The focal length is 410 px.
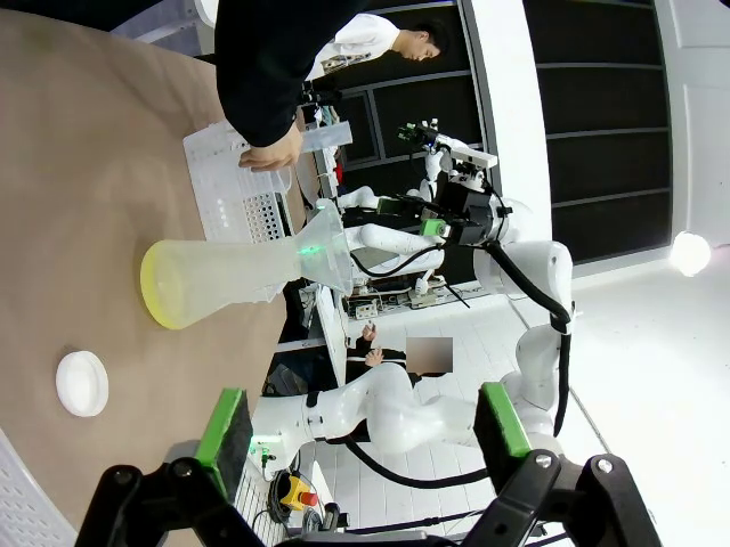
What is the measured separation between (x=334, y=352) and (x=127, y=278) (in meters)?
1.833

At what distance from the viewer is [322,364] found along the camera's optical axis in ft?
8.200

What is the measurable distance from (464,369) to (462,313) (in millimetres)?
970

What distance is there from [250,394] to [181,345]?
219mm

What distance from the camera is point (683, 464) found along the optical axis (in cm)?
219.3

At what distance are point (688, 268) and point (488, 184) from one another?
2.783 metres

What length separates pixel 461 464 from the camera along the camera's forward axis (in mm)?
2914

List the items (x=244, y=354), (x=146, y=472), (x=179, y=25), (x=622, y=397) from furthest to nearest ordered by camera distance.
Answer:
(x=622, y=397), (x=179, y=25), (x=244, y=354), (x=146, y=472)

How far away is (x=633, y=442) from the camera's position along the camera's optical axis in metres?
2.567

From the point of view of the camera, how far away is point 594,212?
4.432 metres

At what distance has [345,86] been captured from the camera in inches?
149.58

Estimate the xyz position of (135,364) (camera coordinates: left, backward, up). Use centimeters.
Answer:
(22.3, -35.8, -8.2)

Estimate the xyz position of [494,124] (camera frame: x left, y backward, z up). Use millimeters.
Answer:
(-1342, -3845, 1583)

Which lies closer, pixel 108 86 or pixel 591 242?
pixel 108 86

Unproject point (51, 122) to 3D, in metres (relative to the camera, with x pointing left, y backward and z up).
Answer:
(0.270, -0.268, 0.138)

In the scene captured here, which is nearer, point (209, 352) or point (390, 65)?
point (209, 352)

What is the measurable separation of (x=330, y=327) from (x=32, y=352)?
1917 millimetres

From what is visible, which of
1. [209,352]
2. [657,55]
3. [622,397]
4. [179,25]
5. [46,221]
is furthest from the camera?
[657,55]

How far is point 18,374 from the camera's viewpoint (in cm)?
20.8

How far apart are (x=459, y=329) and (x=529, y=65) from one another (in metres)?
2.941

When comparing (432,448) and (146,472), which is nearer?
(146,472)

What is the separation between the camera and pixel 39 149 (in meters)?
0.253

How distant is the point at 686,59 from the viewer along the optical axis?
3.203m
